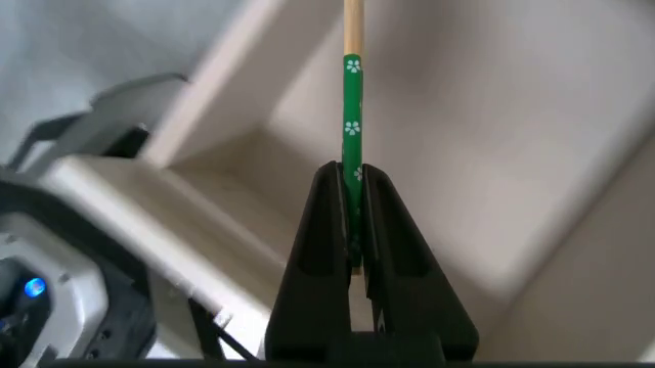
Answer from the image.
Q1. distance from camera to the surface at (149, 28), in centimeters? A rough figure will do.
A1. 70 cm.

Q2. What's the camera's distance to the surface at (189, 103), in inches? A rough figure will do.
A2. 10 in.

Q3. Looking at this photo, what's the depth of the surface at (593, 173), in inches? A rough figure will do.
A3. 13 in.

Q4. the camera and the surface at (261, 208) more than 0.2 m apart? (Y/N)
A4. Y.

